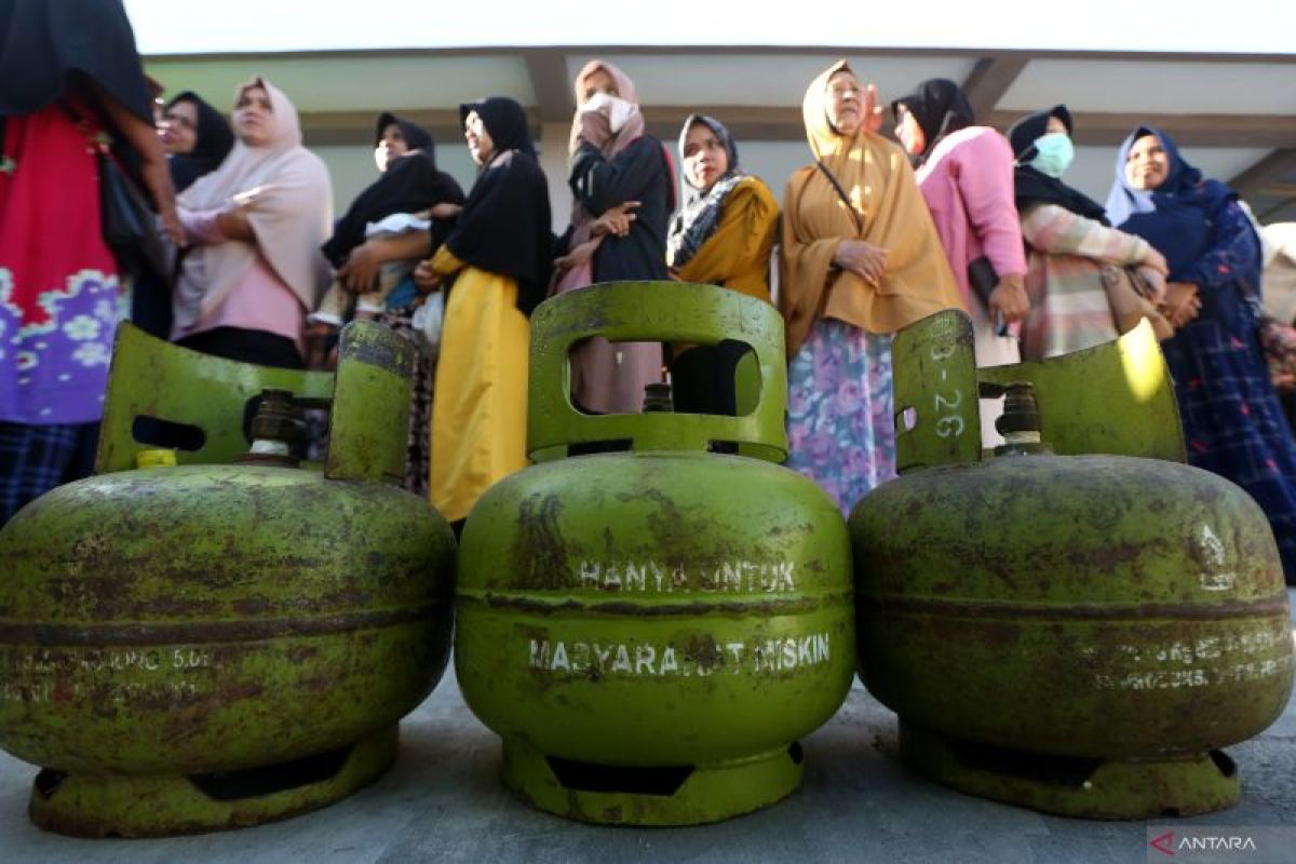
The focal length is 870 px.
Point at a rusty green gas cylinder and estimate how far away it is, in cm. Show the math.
Position in the image: (653, 585)
Opposite edges: (649, 823), (661, 286)
Size in the image = √((661 - 649)² + (823 - 286)²) = 537 px
Actual size ≈ 35.0 cm
Distance from the camera = focal length × actual size / size in the image = 870 × 35.0 / 537 = 56.7 cm
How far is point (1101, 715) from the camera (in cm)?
55.5
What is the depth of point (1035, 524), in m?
0.570
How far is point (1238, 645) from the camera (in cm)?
55.9
